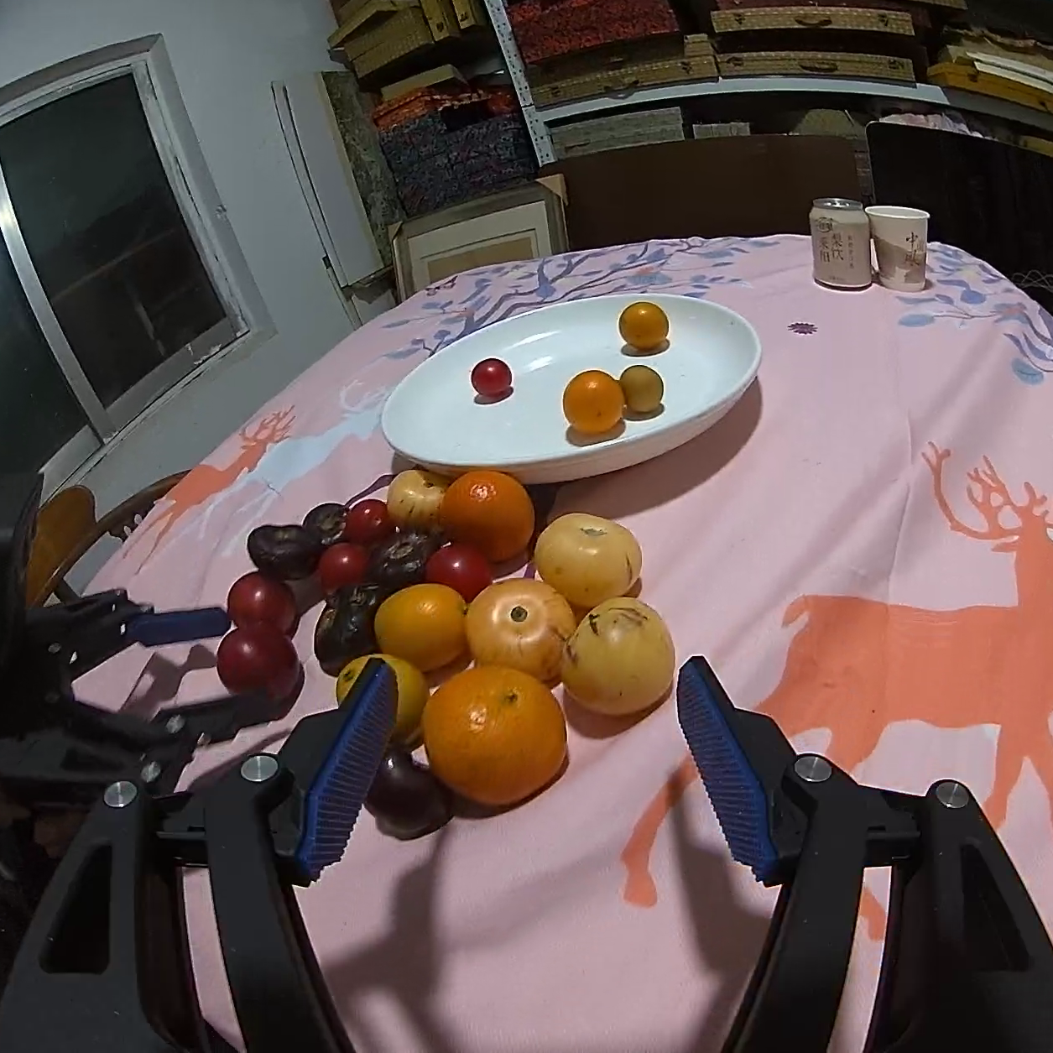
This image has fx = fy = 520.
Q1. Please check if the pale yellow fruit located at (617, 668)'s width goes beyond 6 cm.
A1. no

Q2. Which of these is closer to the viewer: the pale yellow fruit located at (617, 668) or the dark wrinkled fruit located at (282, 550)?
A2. the pale yellow fruit

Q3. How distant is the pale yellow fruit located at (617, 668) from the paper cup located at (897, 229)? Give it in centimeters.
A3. approx. 50.5 cm

